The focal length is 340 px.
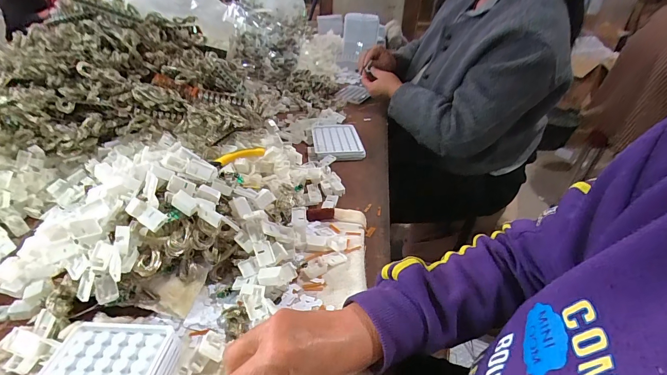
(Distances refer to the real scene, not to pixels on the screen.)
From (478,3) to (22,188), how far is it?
96.2 cm

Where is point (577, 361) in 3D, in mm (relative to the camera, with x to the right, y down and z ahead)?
(141, 101, 197)

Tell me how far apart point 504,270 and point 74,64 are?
2.365 ft

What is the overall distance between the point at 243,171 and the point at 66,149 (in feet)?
0.899

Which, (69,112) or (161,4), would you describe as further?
(161,4)

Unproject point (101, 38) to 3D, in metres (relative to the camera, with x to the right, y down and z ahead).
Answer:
(-0.424, -0.272, 0.621)

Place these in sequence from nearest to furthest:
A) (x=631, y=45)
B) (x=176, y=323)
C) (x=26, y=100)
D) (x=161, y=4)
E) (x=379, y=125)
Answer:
1. (x=176, y=323)
2. (x=26, y=100)
3. (x=379, y=125)
4. (x=161, y=4)
5. (x=631, y=45)

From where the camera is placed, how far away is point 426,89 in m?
0.815

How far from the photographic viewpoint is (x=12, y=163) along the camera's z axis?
516mm

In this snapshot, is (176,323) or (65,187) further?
(65,187)

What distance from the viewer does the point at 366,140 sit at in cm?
75.6

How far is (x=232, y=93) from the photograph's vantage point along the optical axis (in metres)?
0.702

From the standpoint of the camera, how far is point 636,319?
179 mm

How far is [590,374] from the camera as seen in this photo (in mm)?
185

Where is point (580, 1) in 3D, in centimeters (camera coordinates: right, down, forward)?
(54.8, -41.2, 75.4)

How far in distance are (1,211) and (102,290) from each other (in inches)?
11.57

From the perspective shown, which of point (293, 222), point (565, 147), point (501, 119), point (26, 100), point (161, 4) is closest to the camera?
point (293, 222)

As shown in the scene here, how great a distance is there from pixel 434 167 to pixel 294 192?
45.4cm

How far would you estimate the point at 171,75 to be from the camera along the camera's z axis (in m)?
0.653

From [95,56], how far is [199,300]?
1.570 feet

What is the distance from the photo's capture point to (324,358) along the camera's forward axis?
0.271 metres

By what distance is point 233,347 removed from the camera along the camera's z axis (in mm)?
277

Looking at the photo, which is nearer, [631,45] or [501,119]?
[501,119]
